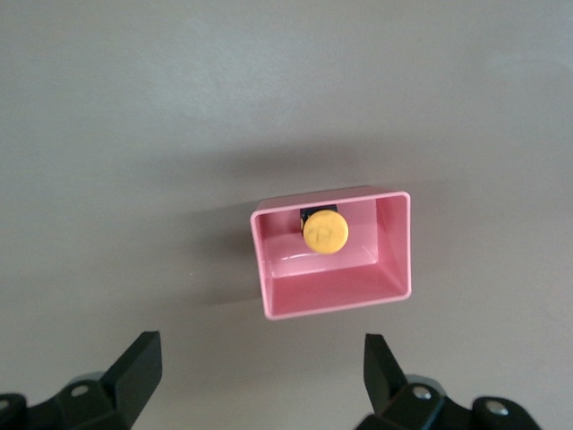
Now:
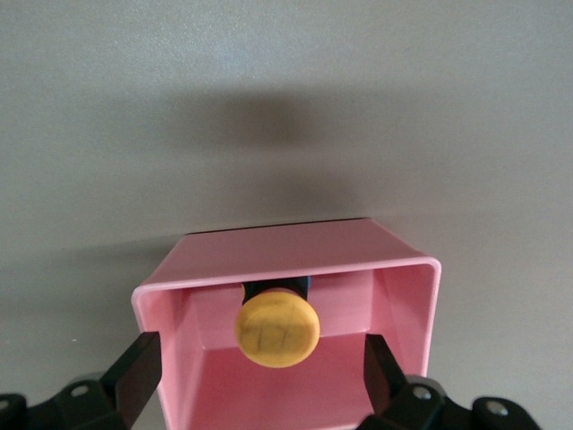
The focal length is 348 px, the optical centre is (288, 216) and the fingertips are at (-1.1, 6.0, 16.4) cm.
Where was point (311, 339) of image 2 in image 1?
[344, 234]
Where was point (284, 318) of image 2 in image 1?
[329, 222]
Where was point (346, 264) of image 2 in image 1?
[359, 196]
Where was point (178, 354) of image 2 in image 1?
[265, 261]
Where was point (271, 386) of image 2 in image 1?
[319, 289]
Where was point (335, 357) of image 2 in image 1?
[357, 275]
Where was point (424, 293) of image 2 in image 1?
[403, 211]
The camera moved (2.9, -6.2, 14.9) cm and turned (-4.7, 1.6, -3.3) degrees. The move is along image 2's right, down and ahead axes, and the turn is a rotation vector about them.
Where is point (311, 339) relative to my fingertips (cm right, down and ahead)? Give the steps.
Match in image 1: (344, 234)
Lens distortion: small
Corrected for the turn = (344, 234) rotated by (4.7, -1.6, 3.3) degrees = (334, 208)
Shift in y = 208 - 339 = -131 px
Pixels from centre = 208 - 216 = -8 px
Depth = (focal length * move down - pixels from centre * move ahead) / shift = (348 * (-6.2) - (-8) * 14.9) / (-131) = (-2157.6 - (-119.2)) / (-131) = -2038.4 / (-131) = 15.6 cm
Right of the camera = (x - centre x) * depth / focal length = (311 - 288) * 15.6 / 348 = 1.0 cm
Down from the camera = (y - centre y) * depth / focal length = (339 - 216) * 15.6 / 348 = 5.5 cm
Offset = (right, down, depth) - fingertips = (1.0, 5.5, 15.6) - (-1.1, 6.0, 16.4) = (2.1, -0.5, -0.8) cm
Is that point where the fingertips would close? maybe
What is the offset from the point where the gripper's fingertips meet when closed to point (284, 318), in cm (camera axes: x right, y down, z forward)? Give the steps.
Match in image 1: (329, 222)
Lens distortion: small
Corrected for the turn = (329, 222) rotated by (4.7, -1.6, 3.3) degrees = (320, 196)
Shift in y = 196 - 318 = -122 px
Pixels from centre = 196 - 216 = -20 px
Depth = (focal length * move down - pixels from centre * move ahead) / shift = (348 * (-6.2) - (-20) * 14.9) / (-122) = (-2157.6 - (-298)) / (-122) = -1859.6 / (-122) = 15.2 cm
Right of the camera = (x - centre x) * depth / focal length = (284 - 288) * 15.2 / 348 = -0.2 cm
Down from the camera = (y - centre y) * depth / focal length = (318 - 216) * 15.2 / 348 = 4.5 cm
Offset = (right, down, depth) - fingertips = (-0.2, 4.5, 15.2) - (-1.1, 6.0, 16.4) = (0.9, -1.5, -1.2) cm
Is that point where the fingertips would close? maybe
